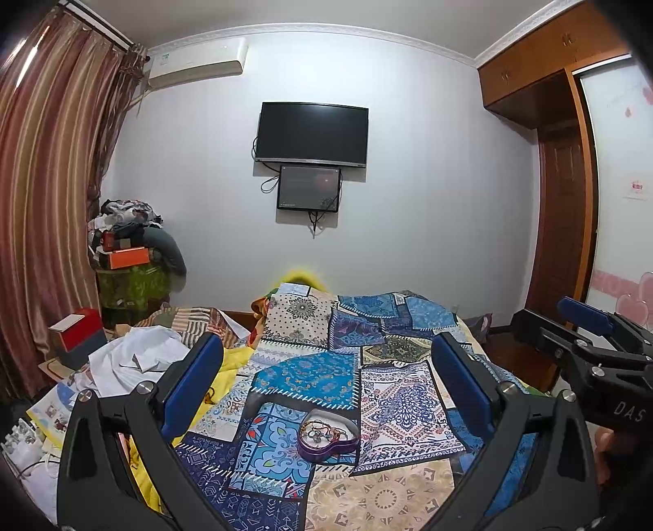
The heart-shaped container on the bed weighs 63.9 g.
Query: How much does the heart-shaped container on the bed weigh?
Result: The heart-shaped container weighs 63.9 g.
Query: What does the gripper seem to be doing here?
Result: It seems to be reaching toward an open container of jewelry on the bed.
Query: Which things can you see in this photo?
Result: I can see a bed with a patchwork cover, a heart-shaped container of jewelry, a wall TV with a smaller black panel below it, an air conditioner, striped curtains, a pile of clothes, boxes, wooden cabinets and black and blue gripper jaws.
Query: Farther one, the patchwork bedspread at (392,392) or the purple heart-shaped box at (329,435)?
Result: patchwork bedspread
Query: depth from camera for the wall TV at (312,134)
In mm, please. Number only.
Result: 1486
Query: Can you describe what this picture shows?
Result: It shows a bedroom seen past black and blue gripper jaws, with a patchwork-covered bed holding an open container of jewelry, a TV on a white wall, striped curtains on the left and wooden cabinets on the right.
